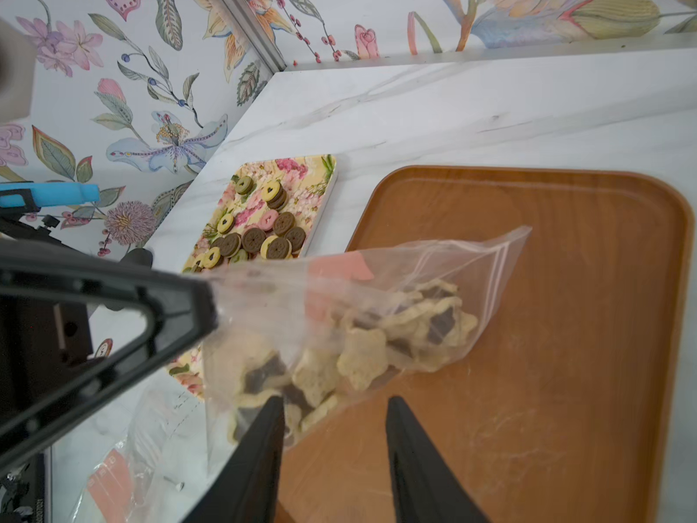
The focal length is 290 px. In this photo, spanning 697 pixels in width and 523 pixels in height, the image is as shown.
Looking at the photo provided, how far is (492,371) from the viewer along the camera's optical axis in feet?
0.659

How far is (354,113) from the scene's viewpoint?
0.408 metres

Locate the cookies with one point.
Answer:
[360,358]

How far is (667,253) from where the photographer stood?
0.185 meters

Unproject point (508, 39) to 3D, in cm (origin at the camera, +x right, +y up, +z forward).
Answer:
(18.4, 24.1, 34.0)

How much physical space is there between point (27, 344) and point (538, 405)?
9.44 inches

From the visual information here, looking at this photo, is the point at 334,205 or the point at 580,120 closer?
the point at 580,120

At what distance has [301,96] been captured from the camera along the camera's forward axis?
50.7 cm

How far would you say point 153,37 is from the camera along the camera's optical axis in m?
0.495

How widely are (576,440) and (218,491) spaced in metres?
0.192

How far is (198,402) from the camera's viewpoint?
0.316m

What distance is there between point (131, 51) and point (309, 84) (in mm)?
316

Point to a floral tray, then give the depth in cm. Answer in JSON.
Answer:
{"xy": [288, 181], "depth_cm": 40.5}

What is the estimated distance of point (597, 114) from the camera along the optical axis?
24.5 cm

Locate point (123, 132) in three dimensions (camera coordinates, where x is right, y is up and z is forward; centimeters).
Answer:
(-41.9, 22.4, 51.5)

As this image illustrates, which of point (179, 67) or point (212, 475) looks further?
point (179, 67)

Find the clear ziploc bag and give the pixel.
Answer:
[355,317]

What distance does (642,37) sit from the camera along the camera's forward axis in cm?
27.1

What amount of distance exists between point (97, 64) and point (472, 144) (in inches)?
23.76

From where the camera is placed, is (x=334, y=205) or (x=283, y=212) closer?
(x=334, y=205)
